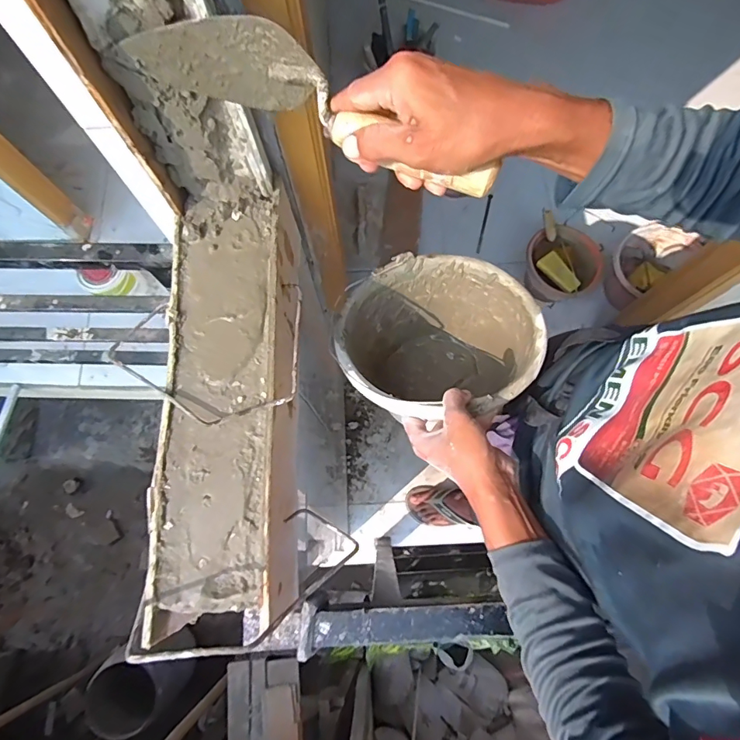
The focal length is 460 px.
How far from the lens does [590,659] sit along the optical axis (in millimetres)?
368

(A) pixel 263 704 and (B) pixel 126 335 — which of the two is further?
(A) pixel 263 704

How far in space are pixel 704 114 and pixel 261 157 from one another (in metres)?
0.390

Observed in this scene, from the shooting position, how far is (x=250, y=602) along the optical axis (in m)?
0.419

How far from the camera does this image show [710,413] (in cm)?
24.5

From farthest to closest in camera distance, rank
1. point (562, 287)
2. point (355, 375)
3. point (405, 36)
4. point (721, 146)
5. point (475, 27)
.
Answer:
point (475, 27) → point (405, 36) → point (562, 287) → point (355, 375) → point (721, 146)

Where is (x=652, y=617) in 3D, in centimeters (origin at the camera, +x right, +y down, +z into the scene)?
(14.6, 12.8, 23.7)

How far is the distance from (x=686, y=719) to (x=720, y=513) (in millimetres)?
99

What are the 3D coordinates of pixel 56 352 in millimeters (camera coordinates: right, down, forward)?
(-1004, -56, 1464)

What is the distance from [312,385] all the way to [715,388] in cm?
124.2

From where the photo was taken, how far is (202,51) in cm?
35.1

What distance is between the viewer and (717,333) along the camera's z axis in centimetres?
29.2

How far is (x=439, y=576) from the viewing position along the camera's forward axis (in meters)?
0.761

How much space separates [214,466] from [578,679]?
359mm

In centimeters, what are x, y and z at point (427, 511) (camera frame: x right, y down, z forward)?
(17.1, 42.4, 136.9)

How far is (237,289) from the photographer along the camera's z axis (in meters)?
0.498

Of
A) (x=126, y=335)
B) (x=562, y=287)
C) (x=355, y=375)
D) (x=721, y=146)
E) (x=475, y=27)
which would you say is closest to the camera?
(x=721, y=146)

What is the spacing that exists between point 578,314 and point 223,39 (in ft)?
4.917

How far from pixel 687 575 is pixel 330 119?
0.366 m

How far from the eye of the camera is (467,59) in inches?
80.49

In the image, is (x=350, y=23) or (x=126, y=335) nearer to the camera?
(x=126, y=335)

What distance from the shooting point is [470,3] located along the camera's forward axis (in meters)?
1.979

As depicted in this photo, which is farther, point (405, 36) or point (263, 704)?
point (263, 704)
